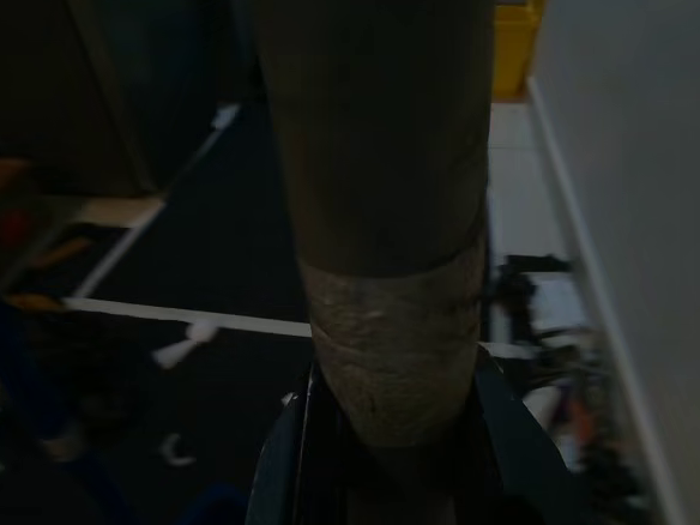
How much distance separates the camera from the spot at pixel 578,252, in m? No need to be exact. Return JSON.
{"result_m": 1.01}
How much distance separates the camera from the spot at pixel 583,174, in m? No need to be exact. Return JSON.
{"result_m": 1.06}
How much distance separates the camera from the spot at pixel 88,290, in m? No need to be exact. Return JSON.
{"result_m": 1.10}
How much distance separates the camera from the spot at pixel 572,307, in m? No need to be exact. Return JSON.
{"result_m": 0.94}
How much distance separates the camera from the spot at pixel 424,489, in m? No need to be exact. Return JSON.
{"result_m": 0.08}
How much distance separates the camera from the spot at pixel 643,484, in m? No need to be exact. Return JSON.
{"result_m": 0.66}
